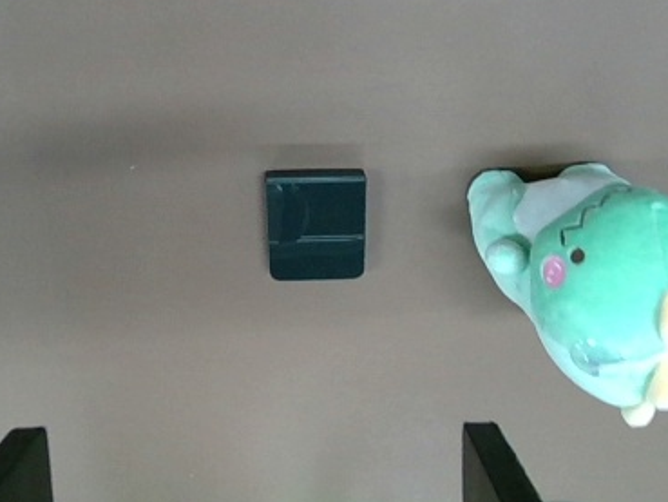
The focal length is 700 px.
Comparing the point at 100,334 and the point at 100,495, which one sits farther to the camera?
the point at 100,495

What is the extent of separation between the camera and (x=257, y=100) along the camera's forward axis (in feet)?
1.548

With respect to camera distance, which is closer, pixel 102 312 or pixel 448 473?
pixel 102 312

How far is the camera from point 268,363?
1.901ft

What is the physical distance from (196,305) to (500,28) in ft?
0.994

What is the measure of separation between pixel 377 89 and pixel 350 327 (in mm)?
194

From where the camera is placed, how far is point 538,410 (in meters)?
0.615

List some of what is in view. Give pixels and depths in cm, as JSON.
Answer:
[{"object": "green plush toy", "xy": [616, 290], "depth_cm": 35.9}]

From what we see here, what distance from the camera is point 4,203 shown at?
0.499 m

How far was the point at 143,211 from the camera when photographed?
19.98 inches

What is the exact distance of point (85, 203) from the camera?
0.502 metres

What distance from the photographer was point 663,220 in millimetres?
355

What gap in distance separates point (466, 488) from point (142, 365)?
46.3 cm

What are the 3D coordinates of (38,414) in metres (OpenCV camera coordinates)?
(-0.250, 0.137, 0.594)

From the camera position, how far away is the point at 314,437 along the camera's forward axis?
619mm

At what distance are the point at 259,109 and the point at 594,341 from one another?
25.6 centimetres

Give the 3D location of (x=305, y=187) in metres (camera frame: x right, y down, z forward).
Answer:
(-0.021, -0.045, 0.493)
